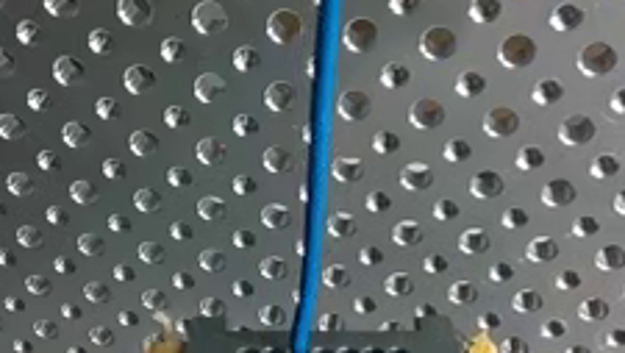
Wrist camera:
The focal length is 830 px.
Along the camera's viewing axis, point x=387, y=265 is 10.2 in out.
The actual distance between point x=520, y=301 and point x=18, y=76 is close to 6.5 in.
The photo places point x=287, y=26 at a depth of 8.8 in.
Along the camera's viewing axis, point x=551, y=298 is 10.2 in out.
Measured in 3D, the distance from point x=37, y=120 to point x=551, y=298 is 6.5 in.
